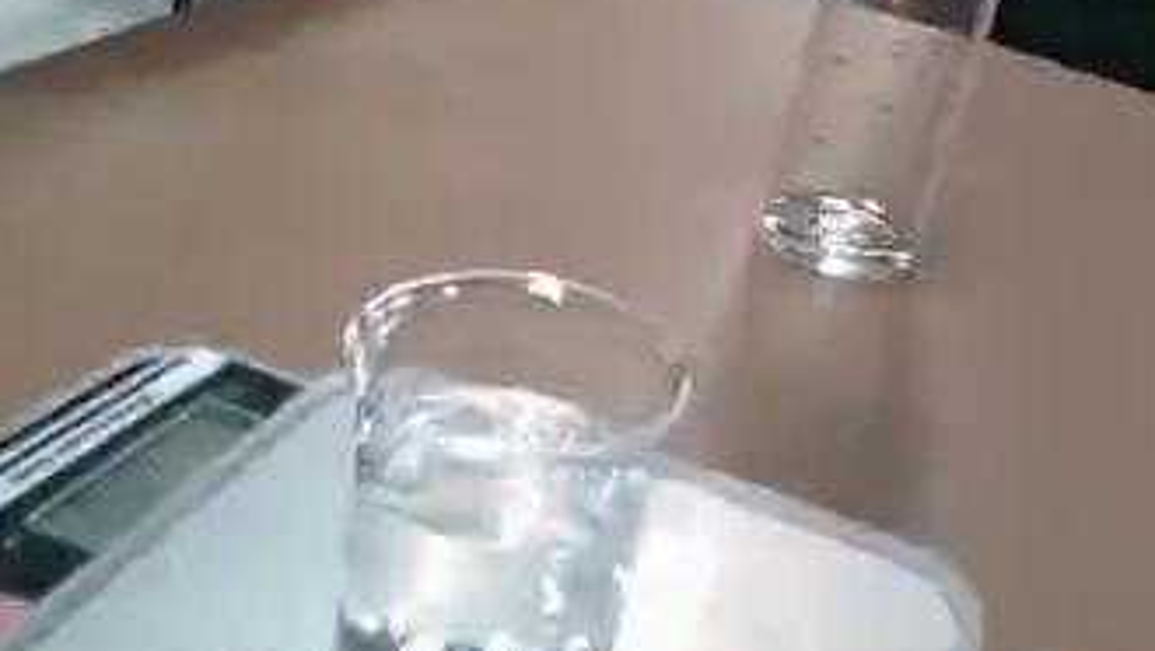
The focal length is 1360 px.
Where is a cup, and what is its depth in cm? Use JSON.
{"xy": [449, 463], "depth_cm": 19.6}
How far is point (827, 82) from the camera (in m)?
0.467
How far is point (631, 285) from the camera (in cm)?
43.9
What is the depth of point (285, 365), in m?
0.352
